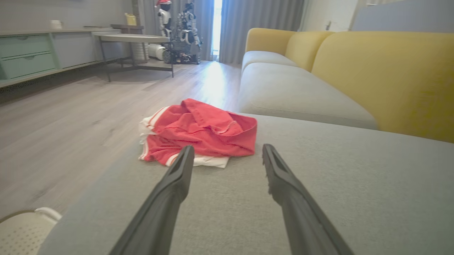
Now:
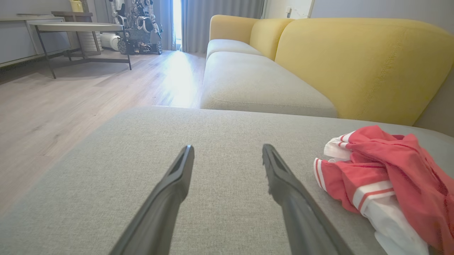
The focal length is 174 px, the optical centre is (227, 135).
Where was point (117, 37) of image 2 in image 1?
[163, 48]
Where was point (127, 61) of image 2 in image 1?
[171, 69]
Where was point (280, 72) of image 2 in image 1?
[317, 84]
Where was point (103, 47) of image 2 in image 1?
[149, 56]
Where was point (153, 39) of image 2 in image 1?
[193, 50]
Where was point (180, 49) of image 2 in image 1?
[216, 59]
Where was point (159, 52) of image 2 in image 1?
[197, 62]
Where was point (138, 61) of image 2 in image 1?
[179, 69]
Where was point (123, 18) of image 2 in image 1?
[169, 31]
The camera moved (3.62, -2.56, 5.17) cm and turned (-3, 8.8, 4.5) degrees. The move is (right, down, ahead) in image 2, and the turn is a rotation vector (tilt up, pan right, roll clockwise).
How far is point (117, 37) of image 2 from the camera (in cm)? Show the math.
Match in image 1: (163, 48)
Lens distortion: small
Corrected for the turn = (163, 48) rotated by (3, -8.8, -4.5) degrees = (120, 36)
Disparity in x = 120 - 117 = 3 px, too small to triangulate
Estimated depth ≈ 273.9 cm
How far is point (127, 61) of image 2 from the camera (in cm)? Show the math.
Match in image 1: (171, 69)
Lens distortion: small
Corrected for the turn = (171, 69) rotated by (3, -8.8, -4.5) degrees = (132, 60)
Disparity in x = 132 - 127 = 5 px, too small to triangulate
Estimated depth ≈ 197.4 cm
